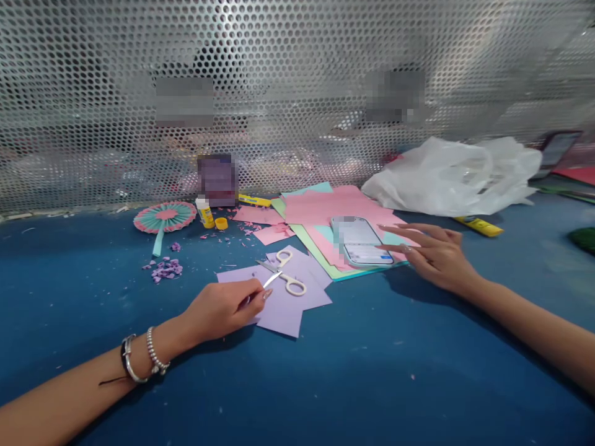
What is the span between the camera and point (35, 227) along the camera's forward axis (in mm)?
330

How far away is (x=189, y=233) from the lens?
0.378 meters

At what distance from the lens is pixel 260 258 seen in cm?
34.8

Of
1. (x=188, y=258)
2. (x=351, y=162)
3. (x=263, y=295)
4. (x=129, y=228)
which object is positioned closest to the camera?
(x=263, y=295)

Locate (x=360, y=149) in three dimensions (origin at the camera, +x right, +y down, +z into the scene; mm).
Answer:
(242, -393, 863)

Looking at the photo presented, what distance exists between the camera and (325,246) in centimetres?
38.8

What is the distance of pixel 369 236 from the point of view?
0.415 meters

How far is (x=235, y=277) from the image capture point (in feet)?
1.006

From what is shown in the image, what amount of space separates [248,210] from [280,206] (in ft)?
0.266

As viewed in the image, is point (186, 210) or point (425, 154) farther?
point (425, 154)

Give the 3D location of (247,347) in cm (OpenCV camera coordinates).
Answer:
(-6.1, 20.1, 22.9)

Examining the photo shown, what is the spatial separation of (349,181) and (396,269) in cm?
36.8

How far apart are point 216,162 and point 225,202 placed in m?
0.123

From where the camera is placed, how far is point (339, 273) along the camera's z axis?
1.126 feet

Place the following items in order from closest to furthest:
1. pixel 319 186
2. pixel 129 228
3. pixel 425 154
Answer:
1. pixel 129 228
2. pixel 425 154
3. pixel 319 186

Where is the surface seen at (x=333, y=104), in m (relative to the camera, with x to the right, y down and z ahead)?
(0.197, -0.913, 1.209)

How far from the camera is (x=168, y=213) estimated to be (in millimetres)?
405

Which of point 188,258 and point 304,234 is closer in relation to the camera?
point 188,258

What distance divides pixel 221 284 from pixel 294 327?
0.398 ft

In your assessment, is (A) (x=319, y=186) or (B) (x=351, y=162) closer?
(A) (x=319, y=186)

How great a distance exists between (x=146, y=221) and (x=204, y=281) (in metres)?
0.243

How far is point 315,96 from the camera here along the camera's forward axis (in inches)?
45.60

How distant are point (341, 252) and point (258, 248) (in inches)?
5.92
